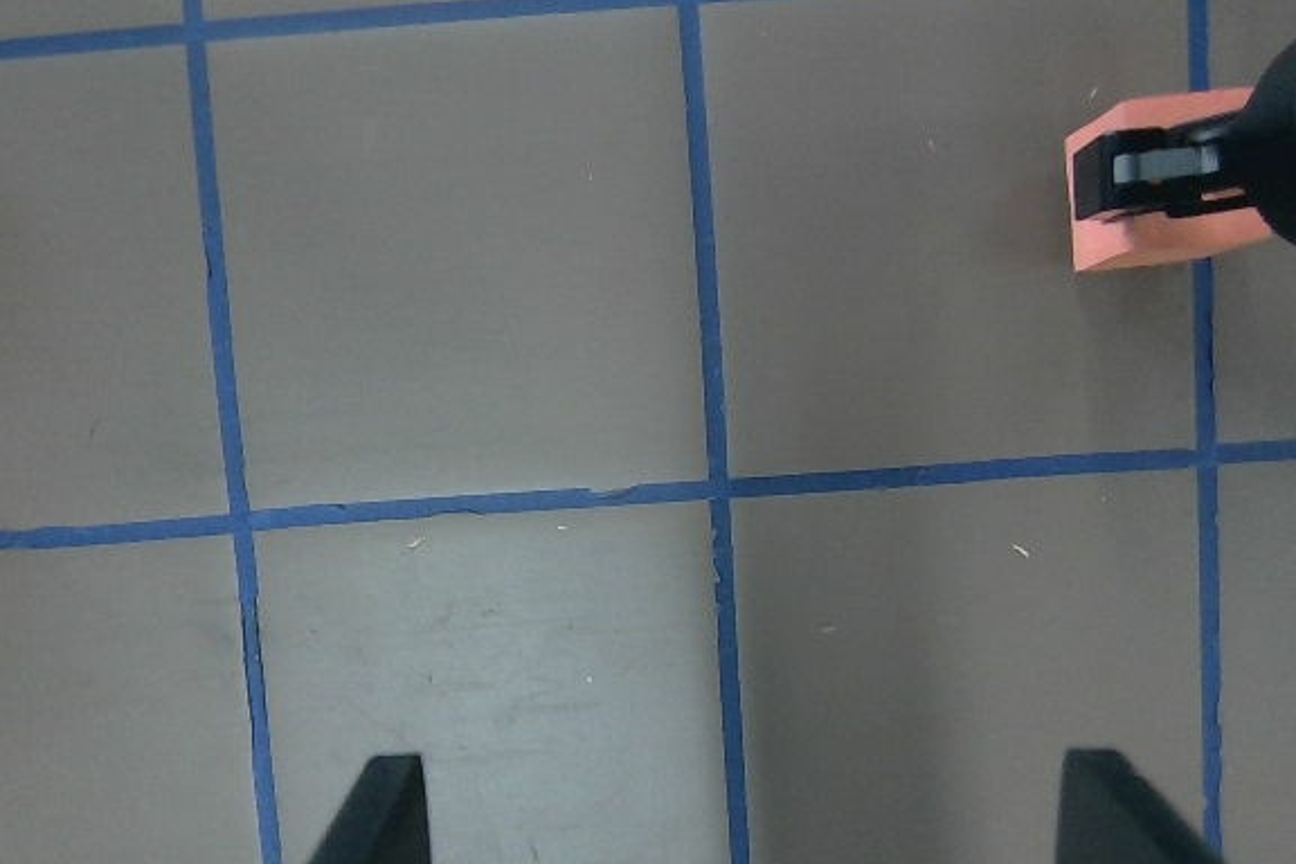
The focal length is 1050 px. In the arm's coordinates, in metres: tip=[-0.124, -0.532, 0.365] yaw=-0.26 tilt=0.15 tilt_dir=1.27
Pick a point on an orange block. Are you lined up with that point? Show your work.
Orange block: at (1139, 239)
Where the gripper would land: (703, 553)
Error right in the picture ≈ 0.179 m
Error up in the picture ≈ 0.135 m
Picture right, in the arm's axes = (cos(yaw), sin(yaw)) = (cos(-0.26), sin(-0.26)) = (0.966, -0.257)
Picture up, in the arm's axes = (-sin(yaw), cos(yaw)) = (0.257, 0.966)
Move = error right × picture right + error up × picture up = 0.179 × (0.966, -0.257) + 0.135 × (0.257, 0.966) = (0.208, 0.084) m
Goal = tip + move = (-0.124, -0.532) + (0.208, 0.084) = (0.084, -0.448) m
Distance to move = √(0.208² + 0.084²) = 0.224 m
Lined up (within 0.02 m)? 0.224 ≥ 0.02, so no
